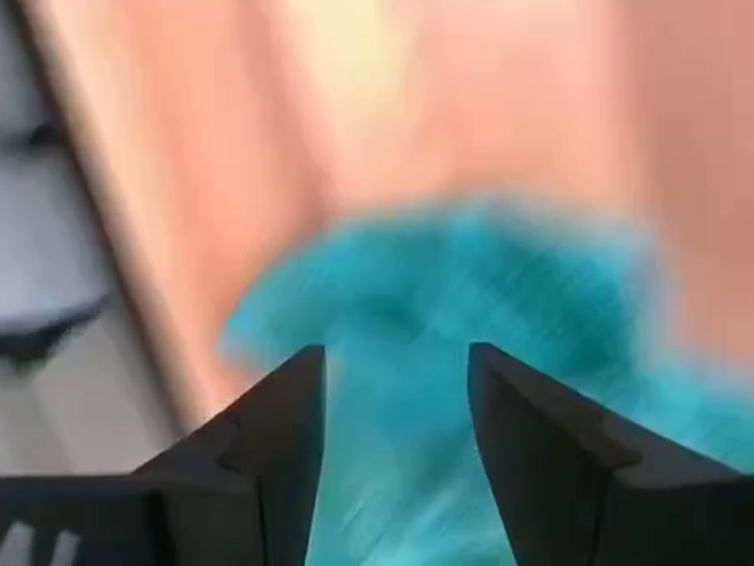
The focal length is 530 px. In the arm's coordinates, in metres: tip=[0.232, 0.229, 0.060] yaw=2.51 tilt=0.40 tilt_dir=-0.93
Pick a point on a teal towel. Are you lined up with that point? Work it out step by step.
Teal towel: pixel (474, 308)
Spot straight below the gripper: (462, 289)
Error right in the image ≈ 0.004 m
Error up in the image ≈ -0.006 m
Image right, in the arm's axes = (cos(yaw), sin(yaw)) = (cos(2.51), sin(2.51)) = (-0.807, 0.590)
Image up, in the arm's axes = (-sin(yaw), cos(yaw)) = (-0.590, -0.807)
Move = error right × image right + error up × image up = 0.004 × (-0.807, 0.590) + (-0.006) × (-0.590, -0.807) = (0.000, 0.007) m
Target = tip + move = (0.232, 0.229) + (0.000, 0.007) = (0.232, 0.236) m
Length of the move = √(0.000² + 0.007²) = 0.007 m
Lined up (within 0.02 m)? 0.007 < 0.02, so yes
